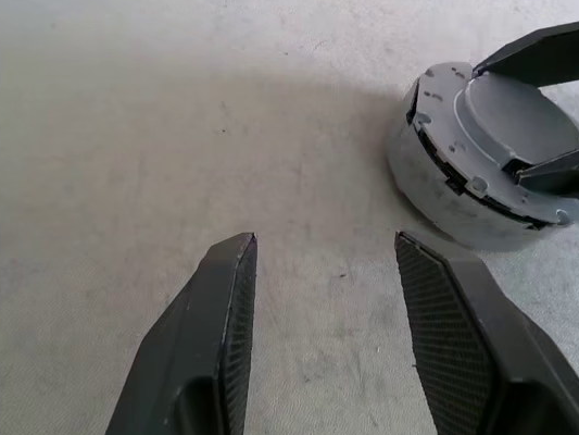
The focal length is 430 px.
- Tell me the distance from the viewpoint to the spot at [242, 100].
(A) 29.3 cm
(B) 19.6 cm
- B
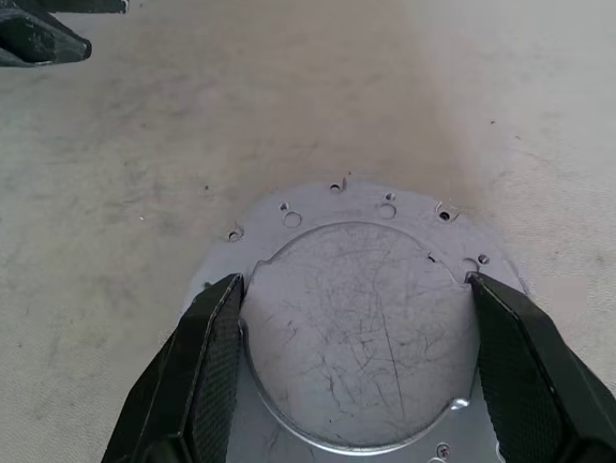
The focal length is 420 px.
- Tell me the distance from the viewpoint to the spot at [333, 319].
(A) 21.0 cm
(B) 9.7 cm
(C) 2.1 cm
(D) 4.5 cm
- B
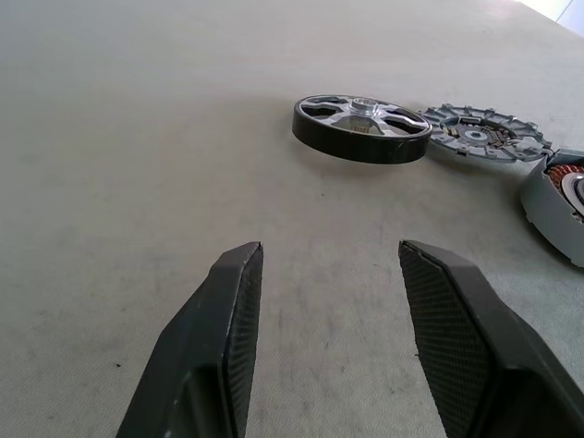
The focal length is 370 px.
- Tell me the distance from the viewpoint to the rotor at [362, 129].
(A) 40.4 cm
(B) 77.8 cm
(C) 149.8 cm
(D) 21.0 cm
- D
